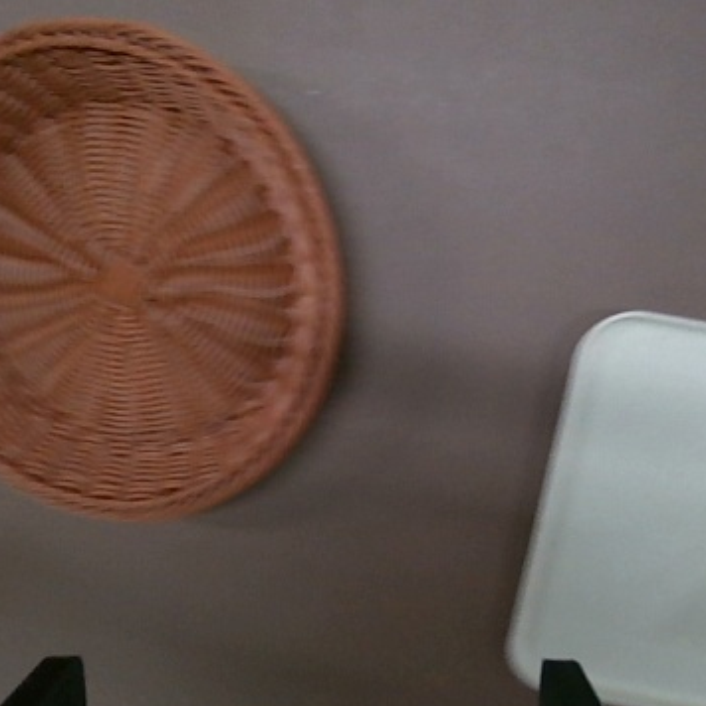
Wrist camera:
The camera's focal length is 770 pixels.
What's the approach distance from the fingertips to the basket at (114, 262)?
Answer:
35.1 cm
Relative to my fingertips, how far to the side is the tray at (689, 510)?
Answer:
right: 21.5 cm
How much more forward travel do the fingers need to be level with the tray?
Answer:
32.3 cm
am i left of the basket
Yes or no?
Answer:
no
